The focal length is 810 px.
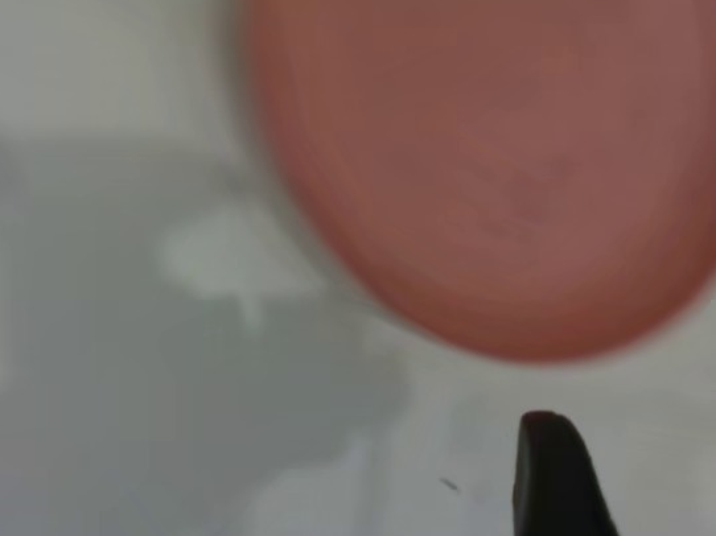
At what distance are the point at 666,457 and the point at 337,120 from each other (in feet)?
0.605

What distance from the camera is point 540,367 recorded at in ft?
0.986

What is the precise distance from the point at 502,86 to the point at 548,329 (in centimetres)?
9.0

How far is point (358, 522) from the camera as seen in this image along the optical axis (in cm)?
27.9

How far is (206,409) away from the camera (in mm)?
264

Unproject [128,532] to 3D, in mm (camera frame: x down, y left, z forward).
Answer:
(83, 72, 256)

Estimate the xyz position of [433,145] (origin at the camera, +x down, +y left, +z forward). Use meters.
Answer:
(-0.043, -0.027, 0.286)

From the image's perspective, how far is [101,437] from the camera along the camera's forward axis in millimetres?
254

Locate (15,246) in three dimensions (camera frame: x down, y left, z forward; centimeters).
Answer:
(-0.6, 10.2, 24.7)

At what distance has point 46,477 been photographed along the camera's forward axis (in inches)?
9.82

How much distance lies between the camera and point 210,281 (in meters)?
0.264

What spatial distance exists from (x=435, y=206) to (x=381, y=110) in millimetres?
38

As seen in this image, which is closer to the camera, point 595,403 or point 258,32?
point 258,32

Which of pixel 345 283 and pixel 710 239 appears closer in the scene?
pixel 345 283

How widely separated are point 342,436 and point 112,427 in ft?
0.246

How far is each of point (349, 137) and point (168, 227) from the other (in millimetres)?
67

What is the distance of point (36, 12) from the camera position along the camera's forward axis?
0.817 feet

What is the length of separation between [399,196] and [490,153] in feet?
0.127

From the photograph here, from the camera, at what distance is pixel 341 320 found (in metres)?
0.277

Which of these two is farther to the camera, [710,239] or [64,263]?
[710,239]

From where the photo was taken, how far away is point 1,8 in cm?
24.6
